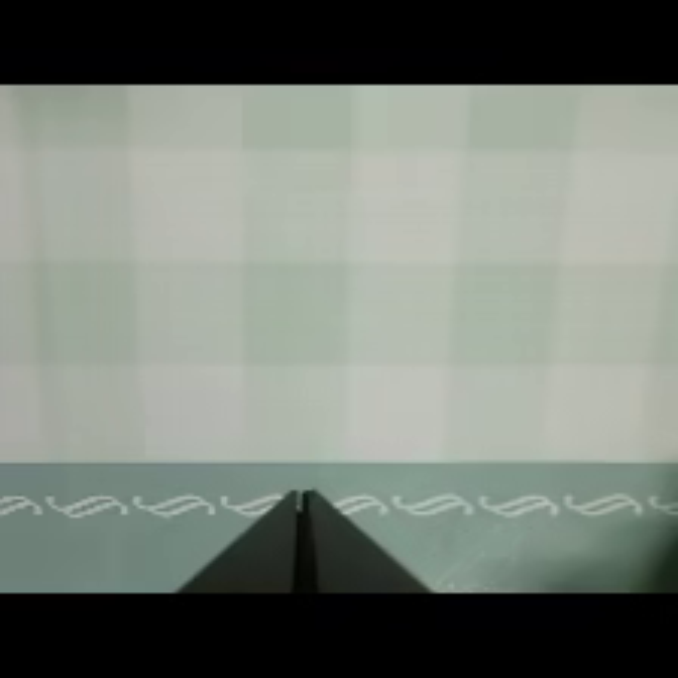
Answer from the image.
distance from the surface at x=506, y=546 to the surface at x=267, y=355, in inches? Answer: I get 5.5 inches.
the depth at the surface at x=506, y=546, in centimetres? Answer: The depth is 31.2 centimetres.
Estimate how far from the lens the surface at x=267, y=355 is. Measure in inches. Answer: About 11.2 inches from the camera.
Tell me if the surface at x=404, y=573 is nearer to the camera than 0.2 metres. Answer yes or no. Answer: Yes.
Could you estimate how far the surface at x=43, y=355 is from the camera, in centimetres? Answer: Approximately 27.9 centimetres.
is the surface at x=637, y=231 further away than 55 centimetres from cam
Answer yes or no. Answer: No.
